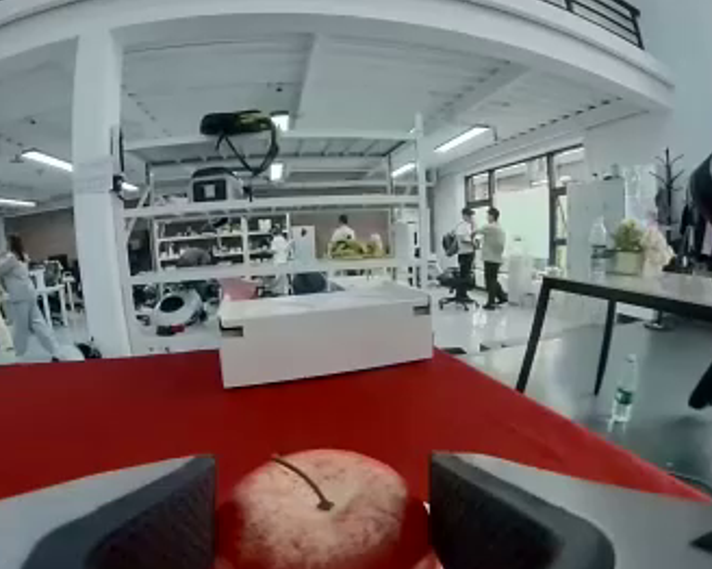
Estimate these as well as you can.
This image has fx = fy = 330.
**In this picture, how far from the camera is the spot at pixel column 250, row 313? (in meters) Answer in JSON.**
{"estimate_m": 0.34}

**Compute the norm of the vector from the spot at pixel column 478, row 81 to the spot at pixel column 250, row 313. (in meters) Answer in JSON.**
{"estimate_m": 4.03}

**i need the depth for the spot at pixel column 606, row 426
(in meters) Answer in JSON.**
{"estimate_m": 1.35}

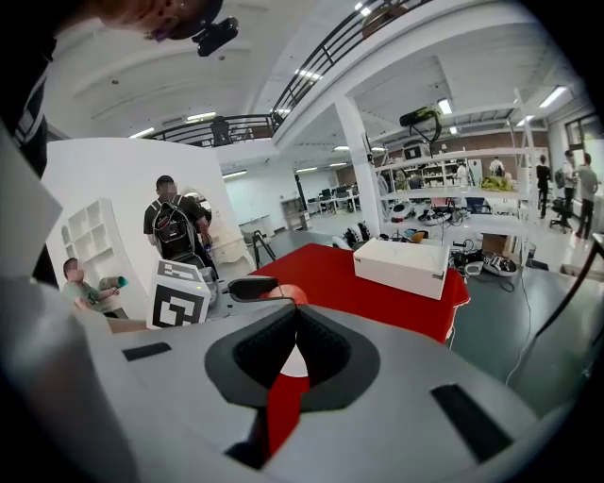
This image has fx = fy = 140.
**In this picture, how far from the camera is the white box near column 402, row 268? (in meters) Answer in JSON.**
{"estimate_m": 0.29}

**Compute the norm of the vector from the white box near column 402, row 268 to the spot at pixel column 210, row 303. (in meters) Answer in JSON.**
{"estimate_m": 0.38}

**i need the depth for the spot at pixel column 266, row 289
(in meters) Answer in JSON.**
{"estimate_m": 0.26}

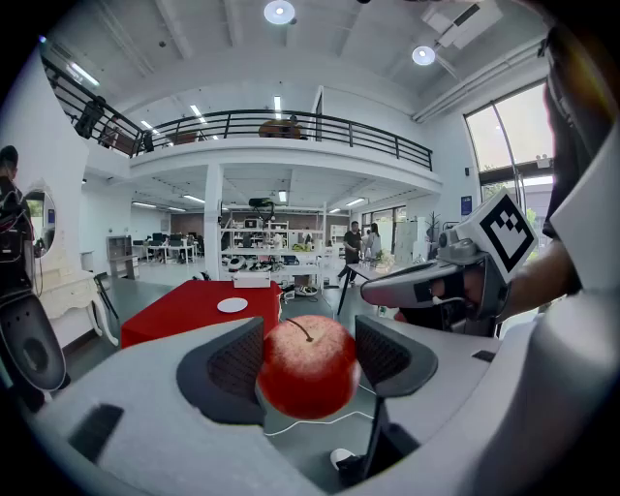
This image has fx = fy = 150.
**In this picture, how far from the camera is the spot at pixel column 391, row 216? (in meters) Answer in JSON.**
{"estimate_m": 5.49}

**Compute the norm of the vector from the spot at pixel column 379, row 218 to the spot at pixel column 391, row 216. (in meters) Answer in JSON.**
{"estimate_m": 0.74}

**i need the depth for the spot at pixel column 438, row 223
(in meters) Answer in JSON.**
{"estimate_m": 3.19}

